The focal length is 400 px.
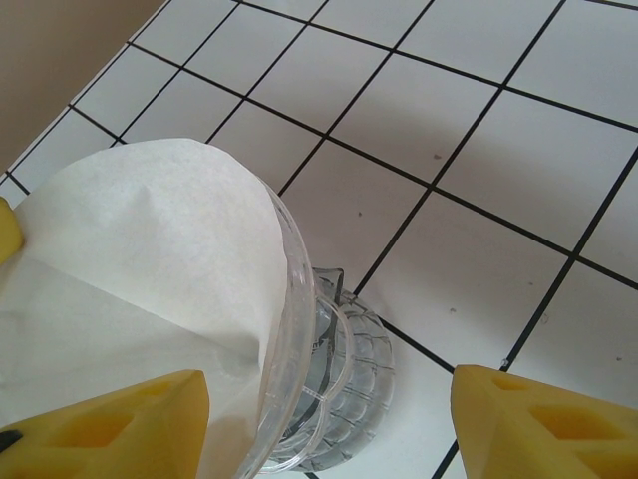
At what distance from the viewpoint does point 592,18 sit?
29.9 centimetres

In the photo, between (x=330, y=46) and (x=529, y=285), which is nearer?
(x=529, y=285)

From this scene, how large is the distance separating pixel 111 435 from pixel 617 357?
25.0 centimetres

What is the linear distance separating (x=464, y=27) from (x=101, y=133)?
14.45 inches

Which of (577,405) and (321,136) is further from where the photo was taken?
(321,136)

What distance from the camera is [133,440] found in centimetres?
6.1

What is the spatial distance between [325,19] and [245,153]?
16.0 centimetres

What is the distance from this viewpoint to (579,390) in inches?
8.43

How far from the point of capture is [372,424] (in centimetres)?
23.5

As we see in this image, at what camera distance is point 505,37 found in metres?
0.314

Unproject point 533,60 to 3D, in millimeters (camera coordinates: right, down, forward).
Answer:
(165, -141, 299)

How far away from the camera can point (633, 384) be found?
20.8 cm

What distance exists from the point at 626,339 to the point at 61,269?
0.274 m

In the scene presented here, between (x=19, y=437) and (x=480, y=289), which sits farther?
(x=480, y=289)

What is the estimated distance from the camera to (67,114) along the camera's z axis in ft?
1.444

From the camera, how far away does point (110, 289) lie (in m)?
0.129

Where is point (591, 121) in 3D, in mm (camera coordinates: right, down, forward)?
(188, -84, 269)
